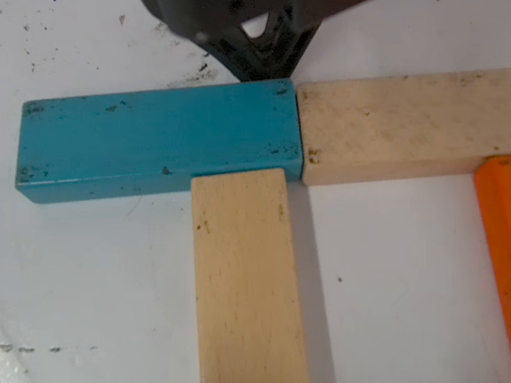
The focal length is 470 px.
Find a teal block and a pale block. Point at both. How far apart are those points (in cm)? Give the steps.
Teal block: at (154, 140), depth: about 14.8 cm
Pale block: at (256, 350), depth: about 12.8 cm
Difference across the image: about 6.5 cm
Depth difference = 14.8 - 12.8 = 2.0 cm
Distance = sqrt(difference across the image^2 + depth difference^2) = sqrt(6.5^2 + 2.0^2) = 6.8 cm
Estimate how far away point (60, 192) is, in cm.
14.9
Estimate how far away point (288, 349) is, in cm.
12.8
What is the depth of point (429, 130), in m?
0.149
